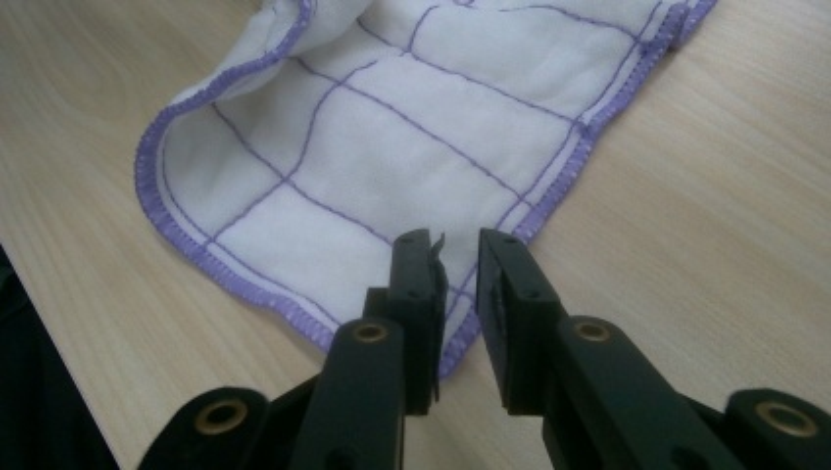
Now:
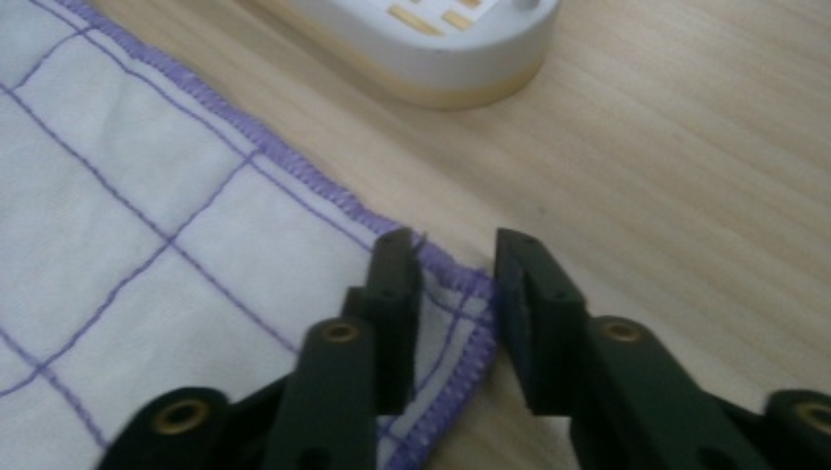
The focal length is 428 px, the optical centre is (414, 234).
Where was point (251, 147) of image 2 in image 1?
out of view
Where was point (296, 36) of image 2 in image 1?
out of view
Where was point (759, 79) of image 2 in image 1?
out of view
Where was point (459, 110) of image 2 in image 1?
out of view
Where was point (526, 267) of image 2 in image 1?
on the gripper
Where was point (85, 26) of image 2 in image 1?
out of view
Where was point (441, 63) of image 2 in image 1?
out of view
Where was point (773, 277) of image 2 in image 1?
out of view
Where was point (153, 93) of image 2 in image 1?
out of view
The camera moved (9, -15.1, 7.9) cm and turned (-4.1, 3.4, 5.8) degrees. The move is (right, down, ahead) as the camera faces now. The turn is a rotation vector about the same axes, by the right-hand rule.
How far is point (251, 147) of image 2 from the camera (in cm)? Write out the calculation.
In image 1: out of view, so can't triangulate
Estimated depth ≈ 13.5 cm
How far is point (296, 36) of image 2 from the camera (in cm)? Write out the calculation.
In image 1: out of view, so can't triangulate
Estimated depth ≈ 15.2 cm
